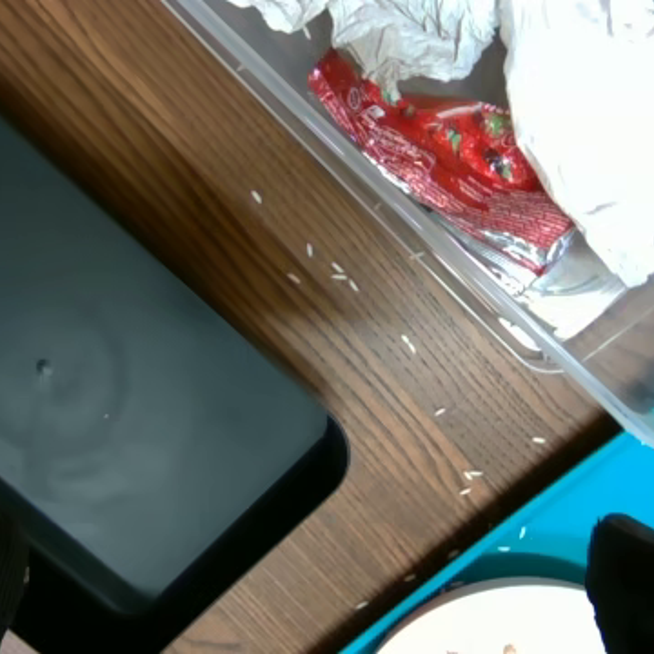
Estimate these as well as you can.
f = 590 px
(1) In the frame, is the red wrapper at 438,142 right or left of the jaws?
Solution: right
(2) Should the gripper move down or up in the image if it needs to back off from the red wrapper at 438,142?
Solution: down
